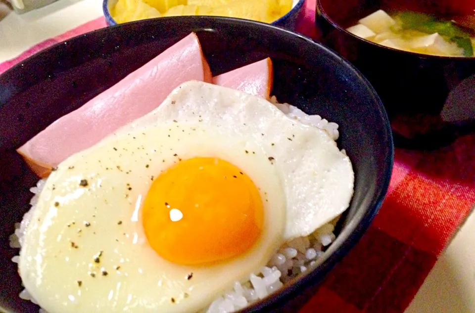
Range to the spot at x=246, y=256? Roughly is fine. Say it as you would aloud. eighteen centimetres
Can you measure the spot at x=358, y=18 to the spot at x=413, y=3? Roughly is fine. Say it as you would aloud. three centimetres
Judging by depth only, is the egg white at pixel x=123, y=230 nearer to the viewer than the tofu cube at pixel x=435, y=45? yes
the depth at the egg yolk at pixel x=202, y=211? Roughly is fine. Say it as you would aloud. eighteen centimetres
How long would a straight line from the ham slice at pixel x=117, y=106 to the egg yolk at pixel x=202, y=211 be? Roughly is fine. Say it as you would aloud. six centimetres
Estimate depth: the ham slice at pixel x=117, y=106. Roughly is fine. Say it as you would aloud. twenty-two centimetres
